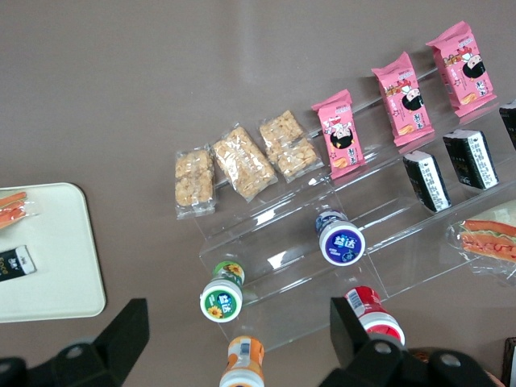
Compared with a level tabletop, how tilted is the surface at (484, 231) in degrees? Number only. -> 67
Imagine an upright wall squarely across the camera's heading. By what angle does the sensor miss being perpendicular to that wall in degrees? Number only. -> 11
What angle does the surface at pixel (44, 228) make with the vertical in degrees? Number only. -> 89
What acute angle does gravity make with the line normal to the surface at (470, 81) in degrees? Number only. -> 1
